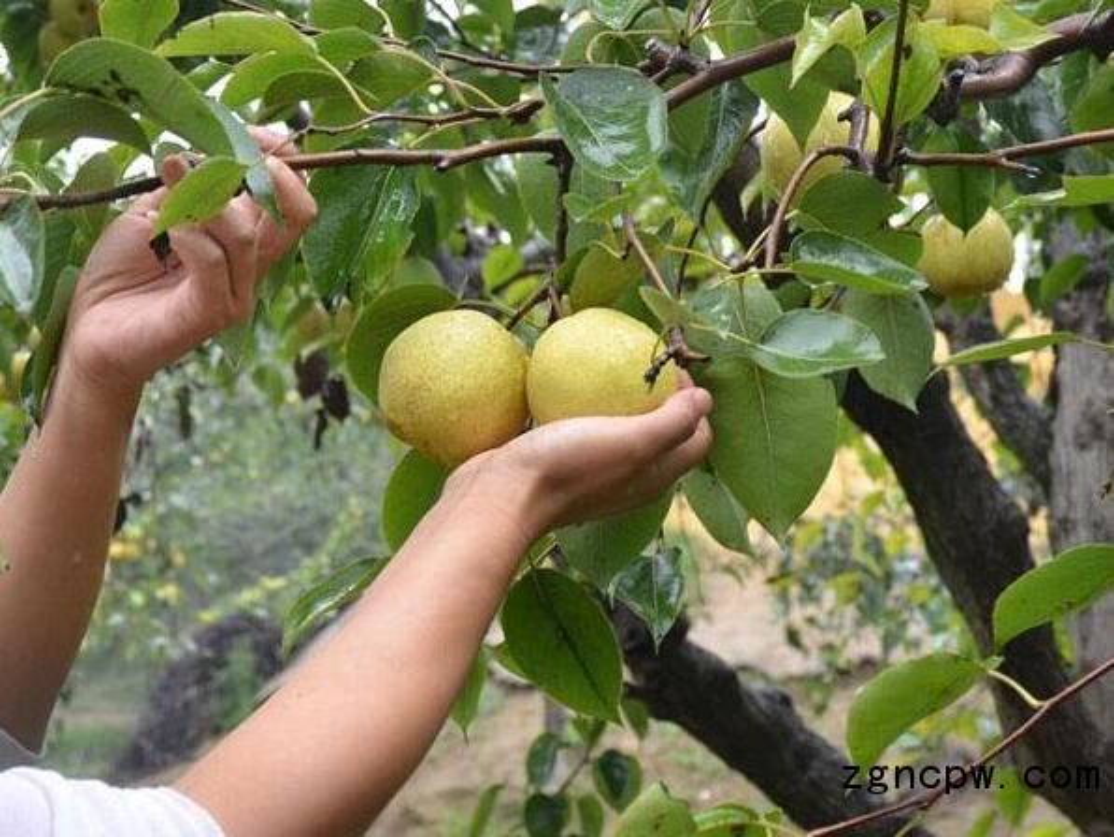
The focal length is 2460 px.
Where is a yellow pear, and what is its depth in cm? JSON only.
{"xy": [453, 385], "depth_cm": 130.9}
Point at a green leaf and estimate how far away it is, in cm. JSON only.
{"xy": [141, 88], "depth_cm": 124.4}
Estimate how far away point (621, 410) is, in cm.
130.1
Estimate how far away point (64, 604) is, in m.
1.623
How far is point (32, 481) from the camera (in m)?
1.589
